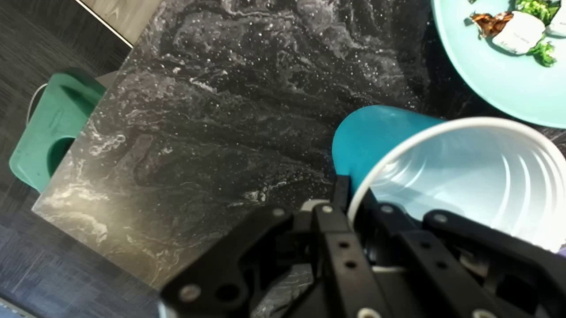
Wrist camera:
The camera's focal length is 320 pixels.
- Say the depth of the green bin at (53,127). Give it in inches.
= 21.8
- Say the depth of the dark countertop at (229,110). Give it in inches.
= 10.5
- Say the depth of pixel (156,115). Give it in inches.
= 11.0
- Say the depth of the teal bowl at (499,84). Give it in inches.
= 7.7
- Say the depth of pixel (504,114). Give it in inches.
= 9.5
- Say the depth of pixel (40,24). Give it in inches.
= 43.3
